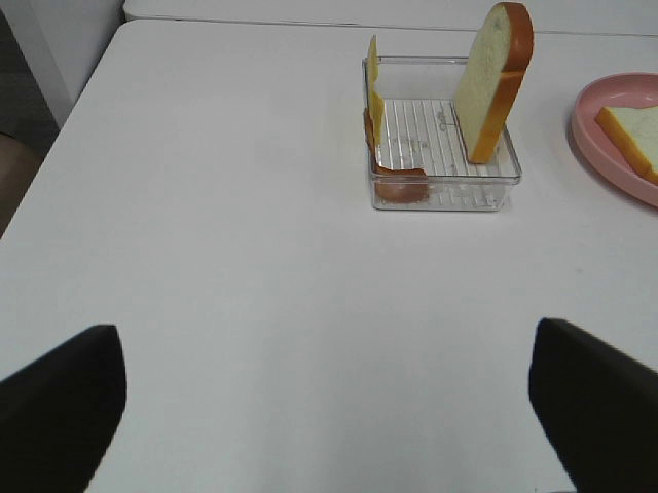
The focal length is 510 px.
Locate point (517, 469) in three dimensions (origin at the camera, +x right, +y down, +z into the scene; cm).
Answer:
(12.4, 16.1, 33.4)

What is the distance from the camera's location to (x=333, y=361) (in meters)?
0.380

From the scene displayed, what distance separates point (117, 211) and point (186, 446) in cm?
23.0

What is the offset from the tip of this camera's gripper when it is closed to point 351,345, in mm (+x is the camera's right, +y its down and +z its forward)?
(18, 61, 267)

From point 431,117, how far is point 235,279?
0.972ft

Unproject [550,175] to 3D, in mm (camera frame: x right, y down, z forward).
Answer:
(227, -50, 519)

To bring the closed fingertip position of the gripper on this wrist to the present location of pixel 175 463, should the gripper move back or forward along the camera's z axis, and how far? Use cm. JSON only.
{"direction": "forward", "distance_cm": 21.0}

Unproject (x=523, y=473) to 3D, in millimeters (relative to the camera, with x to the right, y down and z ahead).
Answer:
(128, 163, 333)

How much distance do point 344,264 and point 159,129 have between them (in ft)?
0.859

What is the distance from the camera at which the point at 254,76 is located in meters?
0.616

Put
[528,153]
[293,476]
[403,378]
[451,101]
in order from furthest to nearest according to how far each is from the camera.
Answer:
[451,101]
[528,153]
[403,378]
[293,476]

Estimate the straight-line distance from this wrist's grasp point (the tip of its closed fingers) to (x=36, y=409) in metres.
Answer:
0.060

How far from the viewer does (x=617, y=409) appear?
9.0cm

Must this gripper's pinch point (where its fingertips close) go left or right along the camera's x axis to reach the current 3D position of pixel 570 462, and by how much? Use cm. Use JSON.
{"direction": "right", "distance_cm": 5.0}

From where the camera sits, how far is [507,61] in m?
0.442

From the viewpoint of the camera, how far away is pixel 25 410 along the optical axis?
3.27 inches

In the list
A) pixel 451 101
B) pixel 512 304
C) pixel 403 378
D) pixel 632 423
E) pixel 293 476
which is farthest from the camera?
pixel 451 101

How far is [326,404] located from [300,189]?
213mm

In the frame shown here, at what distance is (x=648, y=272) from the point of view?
442 millimetres

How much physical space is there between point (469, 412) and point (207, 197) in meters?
0.294

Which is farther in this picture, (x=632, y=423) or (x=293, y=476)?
(x=293, y=476)

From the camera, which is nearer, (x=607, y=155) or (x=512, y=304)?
(x=512, y=304)

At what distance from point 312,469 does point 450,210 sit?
10.36 inches

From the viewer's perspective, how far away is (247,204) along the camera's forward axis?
0.481 meters

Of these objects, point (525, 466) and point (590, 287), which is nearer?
point (525, 466)

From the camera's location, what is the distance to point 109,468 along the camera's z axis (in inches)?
12.89

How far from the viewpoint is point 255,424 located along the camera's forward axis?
0.348 meters
